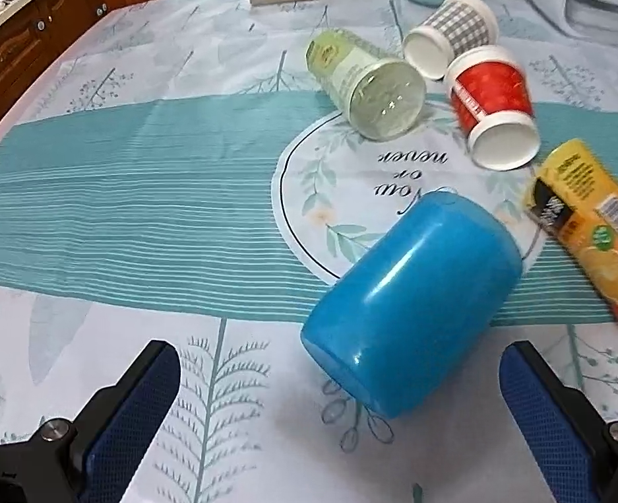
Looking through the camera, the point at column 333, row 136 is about 0.314m away.
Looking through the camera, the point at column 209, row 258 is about 0.260m away.
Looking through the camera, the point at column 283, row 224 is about 0.269m away.
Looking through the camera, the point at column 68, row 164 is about 0.339m away.
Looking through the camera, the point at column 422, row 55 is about 0.335m away.
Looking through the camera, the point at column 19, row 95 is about 1.085m away.
